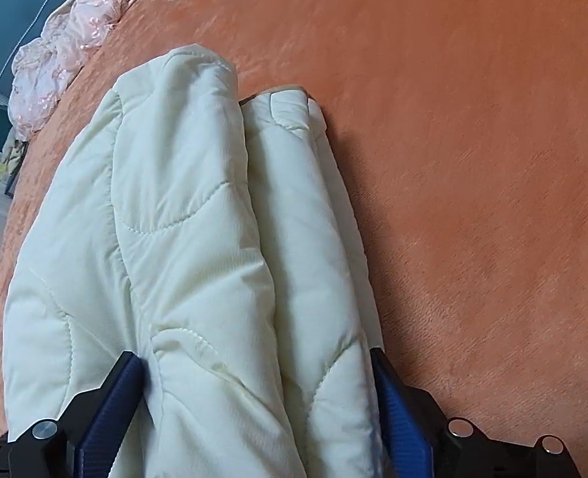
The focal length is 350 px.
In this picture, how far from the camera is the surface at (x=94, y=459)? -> Estimated at 0.061 metres.
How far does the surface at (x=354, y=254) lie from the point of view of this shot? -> The surface at (x=354, y=254) sits about 0.125 metres away.
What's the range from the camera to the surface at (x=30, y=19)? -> That's 1.087 metres.
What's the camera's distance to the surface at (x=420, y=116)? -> Approximately 0.145 metres.
